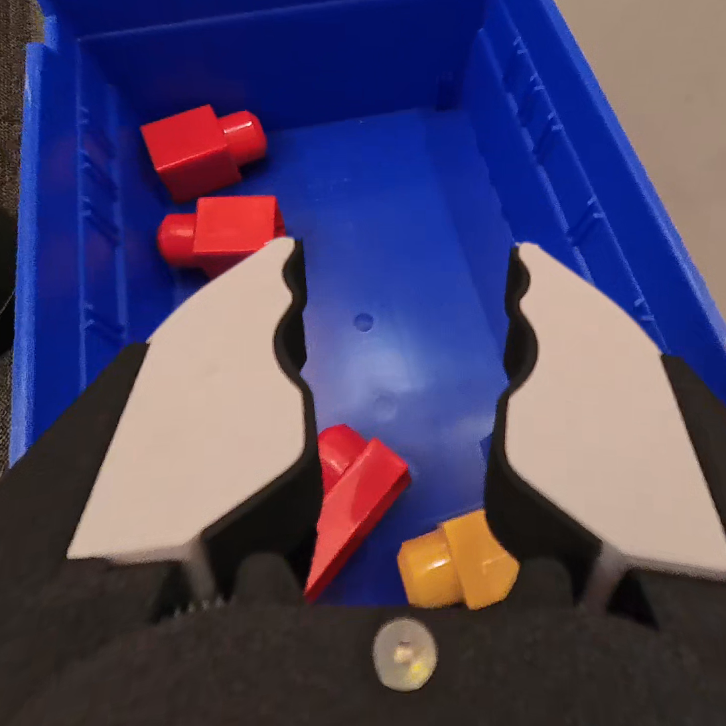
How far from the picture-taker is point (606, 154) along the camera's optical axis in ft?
0.627

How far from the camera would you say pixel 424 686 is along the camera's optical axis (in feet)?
0.171

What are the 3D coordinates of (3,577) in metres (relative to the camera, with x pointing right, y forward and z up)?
(-0.038, 0.066, -0.022)

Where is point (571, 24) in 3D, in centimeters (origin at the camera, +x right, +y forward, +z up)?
(14.6, 32.9, 23.8)

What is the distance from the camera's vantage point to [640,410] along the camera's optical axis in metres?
0.079

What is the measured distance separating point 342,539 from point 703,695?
0.567 feet

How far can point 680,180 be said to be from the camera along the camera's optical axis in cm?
29.3

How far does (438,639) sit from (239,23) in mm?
274

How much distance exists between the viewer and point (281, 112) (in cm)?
29.4

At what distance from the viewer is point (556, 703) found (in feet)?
0.164

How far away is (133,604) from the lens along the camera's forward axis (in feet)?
0.207

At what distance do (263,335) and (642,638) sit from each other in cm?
6.9

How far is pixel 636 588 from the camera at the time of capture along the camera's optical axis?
6.2 centimetres

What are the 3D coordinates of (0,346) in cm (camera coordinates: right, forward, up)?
(-67.8, 109.3, 4.9)

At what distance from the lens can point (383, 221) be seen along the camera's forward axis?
0.948 feet
